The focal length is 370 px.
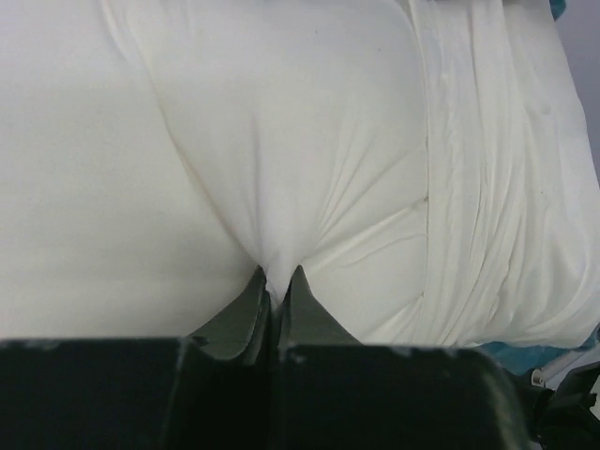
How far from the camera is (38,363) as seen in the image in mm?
32

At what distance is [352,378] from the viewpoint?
3.1 cm

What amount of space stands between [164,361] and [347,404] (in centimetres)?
1.6

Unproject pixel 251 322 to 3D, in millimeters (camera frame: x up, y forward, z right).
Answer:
(-22, 86, -11)

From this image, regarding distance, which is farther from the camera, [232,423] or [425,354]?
[232,423]

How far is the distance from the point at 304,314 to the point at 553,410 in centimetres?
41.4

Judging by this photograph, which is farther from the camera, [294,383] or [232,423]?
[232,423]

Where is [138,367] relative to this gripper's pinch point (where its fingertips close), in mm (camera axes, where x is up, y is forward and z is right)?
(5, -118, -9)

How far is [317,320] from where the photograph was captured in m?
0.088

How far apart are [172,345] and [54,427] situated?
0.010 metres

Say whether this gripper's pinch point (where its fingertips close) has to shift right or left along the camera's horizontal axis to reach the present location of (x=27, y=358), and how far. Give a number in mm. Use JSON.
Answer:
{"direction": "left", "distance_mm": 19}

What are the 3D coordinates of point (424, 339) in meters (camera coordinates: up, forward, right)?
(-0.060, 0.199, 0.068)

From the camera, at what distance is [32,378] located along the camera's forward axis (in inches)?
1.22

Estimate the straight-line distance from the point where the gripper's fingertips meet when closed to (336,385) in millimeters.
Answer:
119

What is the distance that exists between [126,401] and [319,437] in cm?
1.6

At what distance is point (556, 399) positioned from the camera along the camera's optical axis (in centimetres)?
37.7

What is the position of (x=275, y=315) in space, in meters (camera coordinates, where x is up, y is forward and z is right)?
(-0.022, 0.095, -0.006)

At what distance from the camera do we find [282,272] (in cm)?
13.0

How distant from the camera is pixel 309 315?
91mm

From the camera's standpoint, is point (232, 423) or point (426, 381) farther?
point (232, 423)

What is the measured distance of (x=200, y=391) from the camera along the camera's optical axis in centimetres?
4.0

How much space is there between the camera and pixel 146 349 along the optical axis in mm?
33
